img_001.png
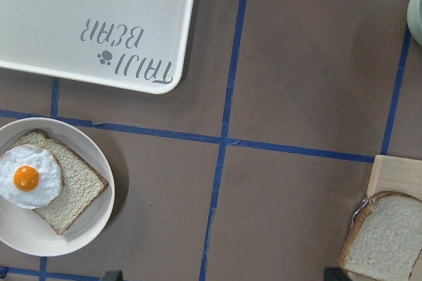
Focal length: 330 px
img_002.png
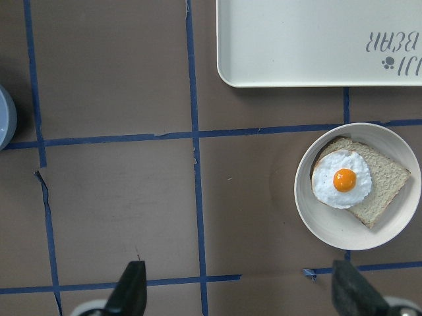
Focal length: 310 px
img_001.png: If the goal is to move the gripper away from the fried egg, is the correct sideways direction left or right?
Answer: right
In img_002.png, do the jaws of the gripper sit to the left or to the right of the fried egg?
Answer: left
